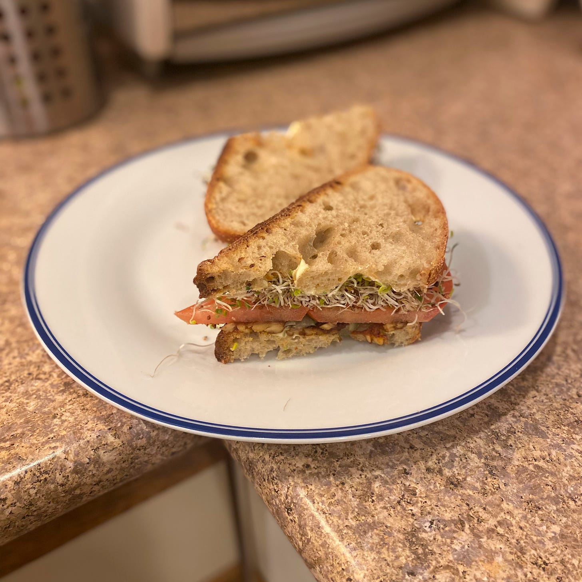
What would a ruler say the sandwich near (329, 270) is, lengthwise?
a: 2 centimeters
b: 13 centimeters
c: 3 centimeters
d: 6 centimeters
b
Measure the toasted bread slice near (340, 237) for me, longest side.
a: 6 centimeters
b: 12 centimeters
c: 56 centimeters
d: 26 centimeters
b
